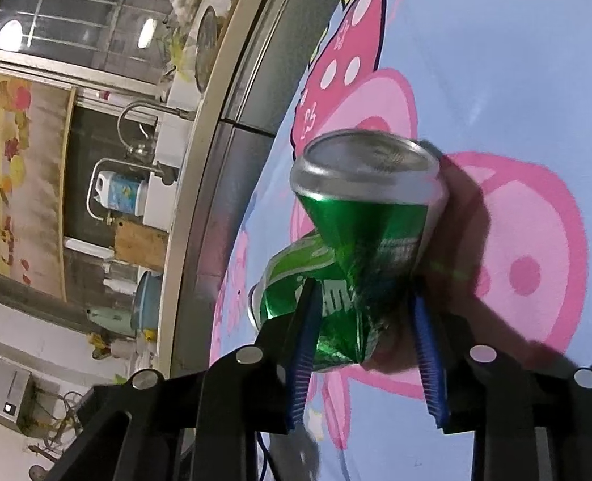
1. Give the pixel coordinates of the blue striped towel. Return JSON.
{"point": null}
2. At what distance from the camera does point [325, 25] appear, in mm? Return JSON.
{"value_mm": 586}
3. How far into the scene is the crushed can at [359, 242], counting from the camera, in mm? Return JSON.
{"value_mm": 104}
